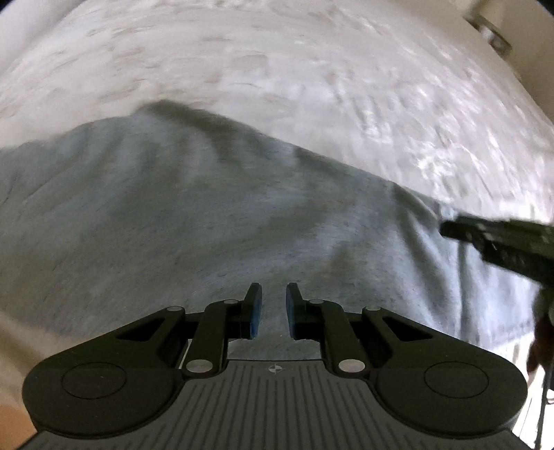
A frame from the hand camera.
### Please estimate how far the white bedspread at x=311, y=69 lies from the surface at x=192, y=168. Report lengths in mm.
Roughly 231 mm.

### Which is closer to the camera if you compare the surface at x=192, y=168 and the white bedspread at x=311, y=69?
The surface at x=192, y=168 is closest.

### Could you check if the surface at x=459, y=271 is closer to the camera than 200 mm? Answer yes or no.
No

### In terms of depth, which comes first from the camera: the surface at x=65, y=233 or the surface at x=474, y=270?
The surface at x=65, y=233, I think.

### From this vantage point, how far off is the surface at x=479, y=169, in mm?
Roughly 309 mm.

